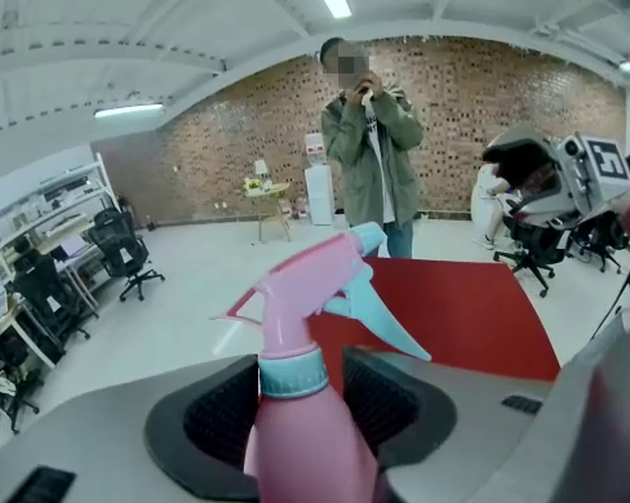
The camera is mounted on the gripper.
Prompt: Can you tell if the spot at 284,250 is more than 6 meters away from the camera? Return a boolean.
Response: False

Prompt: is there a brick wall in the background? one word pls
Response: Yes

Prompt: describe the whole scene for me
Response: A gripper is holding a pink spray bottle with a light blue nozzle and trigger, near a table with a red surface. Someone in a green jacket stands on the far side with both hands raised near their face, and part of another robot gripper shows on the right. Behind is a white-floored office with a brick wall, black office chairs, shelves on the left and a water dispenser.

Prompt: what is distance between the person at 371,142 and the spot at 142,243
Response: Approximately 2.56 meters.

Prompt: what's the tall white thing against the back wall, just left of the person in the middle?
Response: It's a water dispenser.

